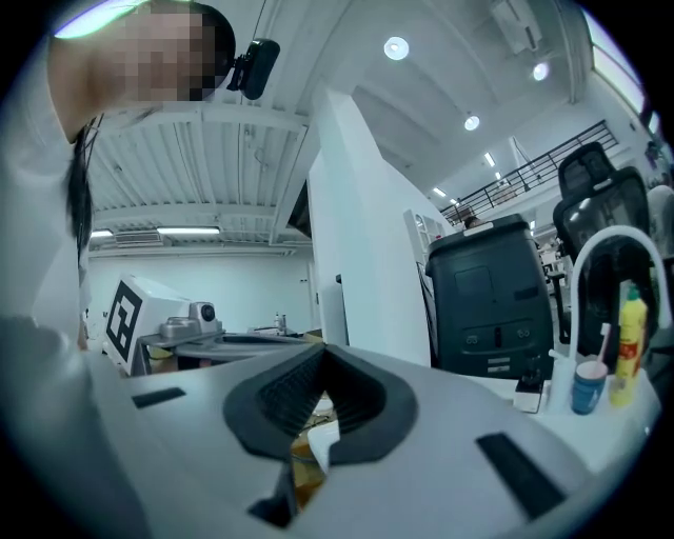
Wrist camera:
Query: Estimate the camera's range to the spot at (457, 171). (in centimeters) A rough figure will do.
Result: 421
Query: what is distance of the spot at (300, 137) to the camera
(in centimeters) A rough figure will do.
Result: 127
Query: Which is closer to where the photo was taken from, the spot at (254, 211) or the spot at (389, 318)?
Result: spot at (389, 318)
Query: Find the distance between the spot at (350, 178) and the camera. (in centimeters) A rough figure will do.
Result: 58
